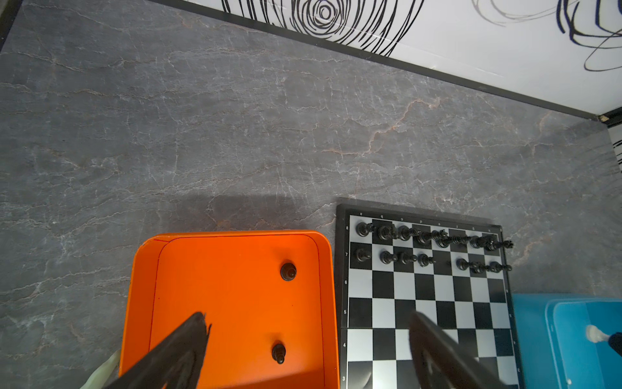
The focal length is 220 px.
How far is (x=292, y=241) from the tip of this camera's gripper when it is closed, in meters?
0.186

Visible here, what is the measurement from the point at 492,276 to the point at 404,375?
19.6 cm

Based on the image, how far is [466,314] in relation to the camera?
0.995ft

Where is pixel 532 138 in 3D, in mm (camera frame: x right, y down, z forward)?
(458, -113, 446)

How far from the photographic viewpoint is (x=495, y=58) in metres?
0.425

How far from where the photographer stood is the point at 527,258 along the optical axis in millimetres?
374

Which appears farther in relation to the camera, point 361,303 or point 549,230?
point 549,230

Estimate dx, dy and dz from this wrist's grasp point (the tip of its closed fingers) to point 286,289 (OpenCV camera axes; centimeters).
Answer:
(-2.7, 5.3, 17.1)

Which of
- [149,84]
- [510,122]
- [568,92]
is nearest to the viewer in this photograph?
[149,84]

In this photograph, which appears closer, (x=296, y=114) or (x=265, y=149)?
(x=265, y=149)

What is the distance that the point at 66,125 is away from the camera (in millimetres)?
250

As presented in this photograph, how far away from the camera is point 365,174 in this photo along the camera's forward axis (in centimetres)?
33.2

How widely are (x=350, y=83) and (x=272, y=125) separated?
15.5 centimetres

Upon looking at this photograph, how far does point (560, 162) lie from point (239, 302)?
65.9cm

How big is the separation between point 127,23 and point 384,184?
0.415 metres

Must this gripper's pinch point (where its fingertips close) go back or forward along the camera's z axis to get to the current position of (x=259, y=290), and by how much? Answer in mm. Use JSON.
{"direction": "forward", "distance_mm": 163}

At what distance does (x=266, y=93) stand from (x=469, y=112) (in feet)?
1.259

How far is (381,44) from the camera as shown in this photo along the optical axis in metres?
0.409

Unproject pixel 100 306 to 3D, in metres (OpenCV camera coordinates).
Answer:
(-0.212, 0.103, 0.221)

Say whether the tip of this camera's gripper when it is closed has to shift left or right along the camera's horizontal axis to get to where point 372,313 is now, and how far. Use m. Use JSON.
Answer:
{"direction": "right", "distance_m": 0.079}

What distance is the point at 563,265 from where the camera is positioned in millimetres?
390

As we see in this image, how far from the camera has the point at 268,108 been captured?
0.317 meters

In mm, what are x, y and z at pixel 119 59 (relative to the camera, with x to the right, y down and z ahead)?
(-245, -167, 281)

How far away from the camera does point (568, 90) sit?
48.5 cm

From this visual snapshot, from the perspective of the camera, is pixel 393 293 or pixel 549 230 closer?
pixel 393 293

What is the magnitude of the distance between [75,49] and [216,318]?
351mm

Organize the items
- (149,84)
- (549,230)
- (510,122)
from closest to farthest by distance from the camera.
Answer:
1. (149,84)
2. (549,230)
3. (510,122)
